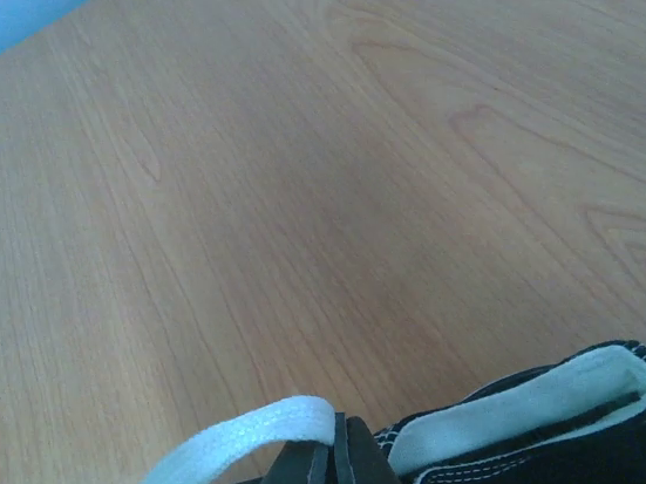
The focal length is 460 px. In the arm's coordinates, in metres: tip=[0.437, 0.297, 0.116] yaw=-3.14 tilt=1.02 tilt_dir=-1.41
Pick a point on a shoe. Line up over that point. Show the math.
Shoe: pixel (555, 464)
Spot straight below the gripper: (330, 442)
Error right in the image ≈ 0.053 m
Error up in the image ≈ 0.004 m
Image right, in the arm's axes = (cos(yaw), sin(yaw)) = (cos(-3.14), sin(-3.14)) = (-1.000, -0.002)
Image up, in the arm's axes = (-sin(yaw), cos(yaw)) = (0.002, -1.000)
Move = error right × image right + error up × image up = 0.053 × (-1.000, -0.002) + 0.004 × (0.002, -1.000) = (-0.053, -0.004) m
Goal = tip + move = (0.437, 0.297) + (-0.053, -0.004) = (0.384, 0.293) m
Length of the move = √((-0.053)² + (-0.004)²) = 0.053 m
Already lined up (within 0.02 m)? 0.053 ≥ 0.02, so no
